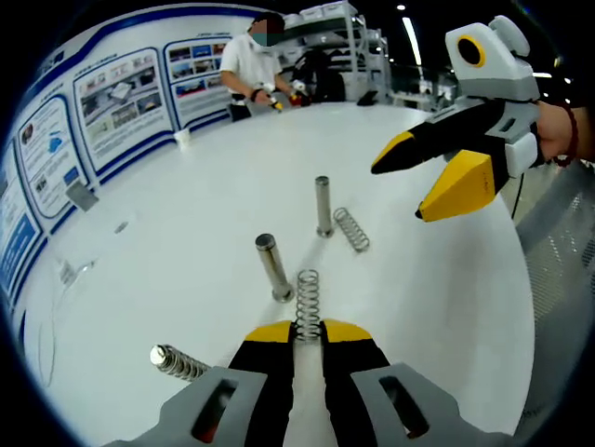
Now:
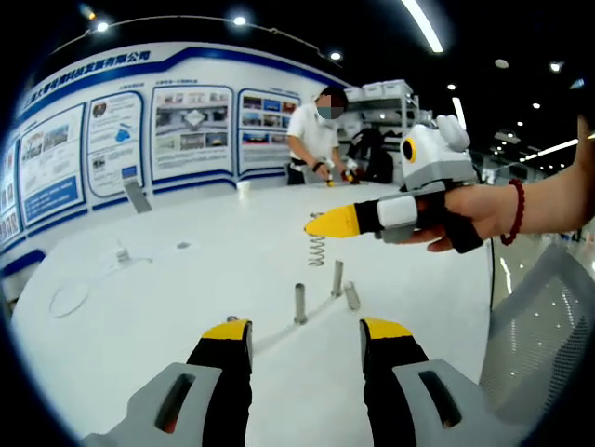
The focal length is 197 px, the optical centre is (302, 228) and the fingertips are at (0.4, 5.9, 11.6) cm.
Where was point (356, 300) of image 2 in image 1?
[360, 234]
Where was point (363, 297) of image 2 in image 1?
[368, 227]
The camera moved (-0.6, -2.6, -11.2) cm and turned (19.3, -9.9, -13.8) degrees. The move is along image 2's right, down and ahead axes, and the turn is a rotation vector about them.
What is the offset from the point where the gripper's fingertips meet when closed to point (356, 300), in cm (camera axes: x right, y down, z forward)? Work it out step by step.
Match in image 1: (360, 234)
Lens distortion: too large to triangulate
Depth ~ 26.1 cm
Right of the camera ~ 7.8 cm
Down from the camera ~ 10.2 cm
Offset = (right, down, depth) - fingertips = (7.8, 10.2, 26.1) - (0.4, 5.9, 11.6) = (7.4, 4.3, 14.5) cm
If I closed now, would that point be between the fingertips? no
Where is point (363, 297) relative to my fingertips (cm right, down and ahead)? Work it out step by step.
Match in image 1: (368, 227)
Lens distortion: too large to triangulate
Depth ~ 27.7 cm
Right of the camera ~ 9.4 cm
Down from the camera ~ 10.5 cm
Offset = (right, down, depth) - fingertips = (9.4, 10.5, 27.7) - (0.4, 5.9, 11.6) = (9.0, 4.6, 16.1) cm
If I closed now, would that point be between the fingertips? no
